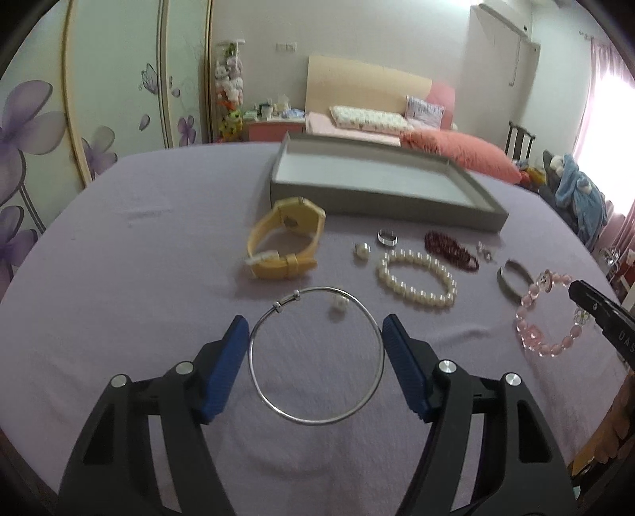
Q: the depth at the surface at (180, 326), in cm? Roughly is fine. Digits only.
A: 15
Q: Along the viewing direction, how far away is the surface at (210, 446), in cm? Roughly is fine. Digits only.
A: 10
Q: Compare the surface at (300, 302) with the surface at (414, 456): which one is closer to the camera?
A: surface at (414, 456)
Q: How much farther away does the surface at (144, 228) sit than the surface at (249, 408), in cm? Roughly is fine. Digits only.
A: 11
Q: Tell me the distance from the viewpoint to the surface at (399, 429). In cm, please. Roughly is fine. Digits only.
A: 12
